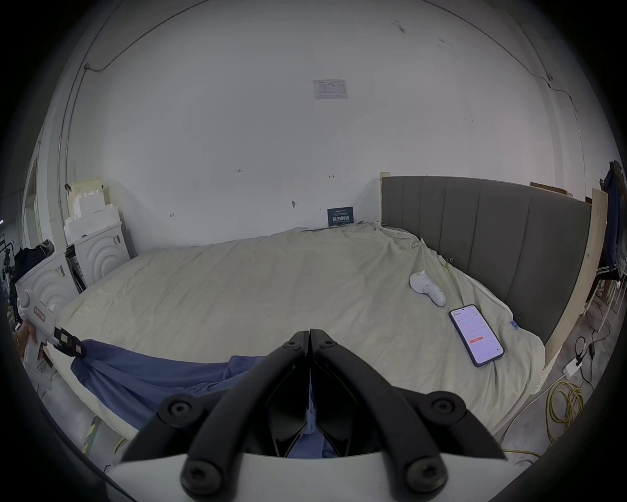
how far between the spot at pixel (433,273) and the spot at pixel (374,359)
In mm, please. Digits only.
342
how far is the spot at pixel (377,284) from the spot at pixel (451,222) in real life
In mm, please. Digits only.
321
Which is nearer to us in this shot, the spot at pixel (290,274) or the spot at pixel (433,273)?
spot at pixel (433,273)
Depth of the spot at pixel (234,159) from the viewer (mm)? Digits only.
1075
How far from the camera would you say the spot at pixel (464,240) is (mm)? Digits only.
431
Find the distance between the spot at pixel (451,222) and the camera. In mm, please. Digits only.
485
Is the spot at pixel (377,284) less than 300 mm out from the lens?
no
